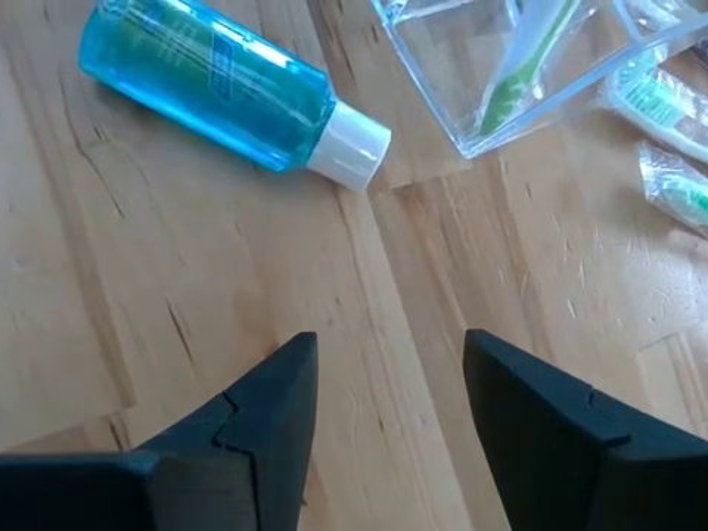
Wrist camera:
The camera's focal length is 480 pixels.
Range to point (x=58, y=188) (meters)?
about 0.130 m

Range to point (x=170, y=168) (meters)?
about 0.137 m

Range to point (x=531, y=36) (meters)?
about 0.182 m

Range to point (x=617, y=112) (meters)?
about 0.185 m

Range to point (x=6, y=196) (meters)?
about 0.126 m

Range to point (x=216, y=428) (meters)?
about 0.063 m

